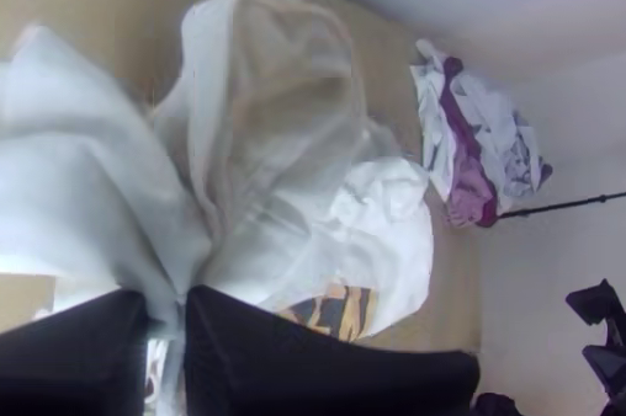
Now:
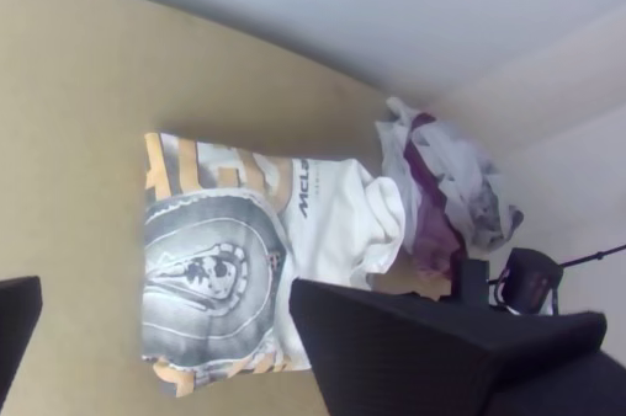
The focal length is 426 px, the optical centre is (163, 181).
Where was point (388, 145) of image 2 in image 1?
[424, 92]
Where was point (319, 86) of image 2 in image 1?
[361, 32]
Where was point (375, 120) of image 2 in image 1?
[407, 64]
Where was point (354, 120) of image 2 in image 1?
[393, 65]
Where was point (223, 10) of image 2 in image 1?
out of view
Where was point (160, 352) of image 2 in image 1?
hidden
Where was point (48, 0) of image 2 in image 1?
out of view
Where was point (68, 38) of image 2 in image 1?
out of view
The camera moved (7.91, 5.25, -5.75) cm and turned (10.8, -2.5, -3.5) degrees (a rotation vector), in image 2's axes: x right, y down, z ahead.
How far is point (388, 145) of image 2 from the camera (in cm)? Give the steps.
Same point in image 1: (424, 92)
Lens distortion: too large to triangulate
Depth ≈ 64.9 cm
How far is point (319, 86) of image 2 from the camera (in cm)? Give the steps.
Same point in image 1: (361, 32)
Lens distortion: too large to triangulate
Depth ≈ 61.4 cm
